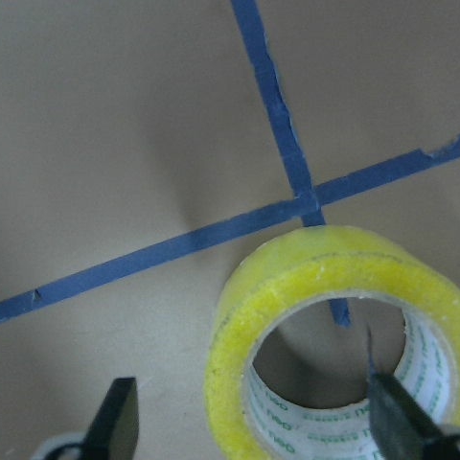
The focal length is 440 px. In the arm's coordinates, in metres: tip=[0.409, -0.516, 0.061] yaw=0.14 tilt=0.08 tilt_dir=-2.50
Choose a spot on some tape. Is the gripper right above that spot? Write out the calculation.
Tape: at (293, 279)
Where the gripper would land: (252, 385)
Offset right in the picture ~ 0.015 m
Offset up in the picture ~ 0.040 m
Picture right, in the arm's axes = (cos(yaw), sin(yaw)) = (cos(0.14), sin(0.14)) = (0.990, 0.140)
Picture up, in the arm's axes = (-sin(yaw), cos(yaw)) = (-0.140, 0.990)
Move = offset right * picture right + offset up * picture up = 0.015 * (0.990, 0.140) + 0.040 * (-0.140, 0.990) = (0.009, 0.042) m
New position = tip + move = (0.409, -0.516) + (0.009, 0.042) = (0.418, -0.474) m
Length of the move = sqrt(0.009**2 + 0.042**2) = 0.043 m
Lined up (within 0.02 m)? 0.043 >= 0.02, so no
